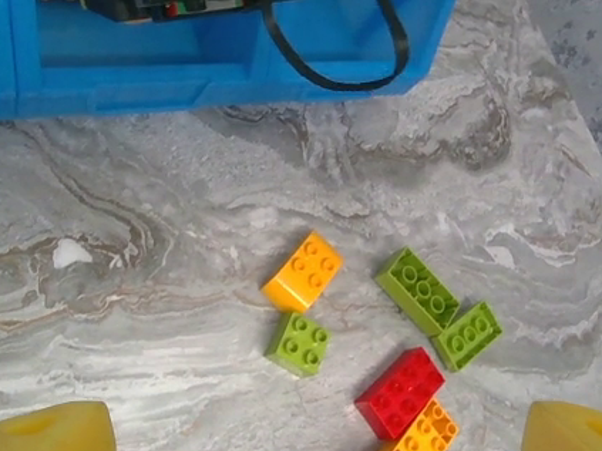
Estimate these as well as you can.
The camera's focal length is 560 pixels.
<question>What's the camera's distance to the point at (x=77, y=30)?</question>
<answer>Approx. 0.383 m.</answer>
<question>Is the point at (x=198, y=377) or is the point at (x=325, y=212) the farther one from the camera?</question>
<answer>The point at (x=325, y=212).</answer>
<question>Work out how far the point at (x=2, y=231) is from the point at (x=377, y=349).</question>
<answer>Approx. 0.261 m.</answer>
<question>does the point at (x=308, y=298) sit closer to the lens than the point at (x=2, y=231) does
(yes/no)</question>
<answer>No.</answer>
<question>How far off is the point at (x=175, y=298) from whoever took this picture?</question>
<answer>Approx. 0.356 m.</answer>
<question>What's the depth of the point at (x=377, y=349) in this frame?</question>
<answer>Approx. 0.413 m.</answer>
